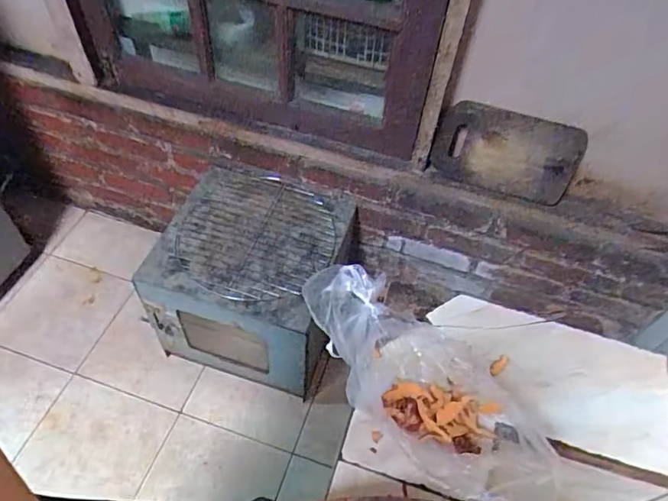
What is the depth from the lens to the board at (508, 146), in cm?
107.8
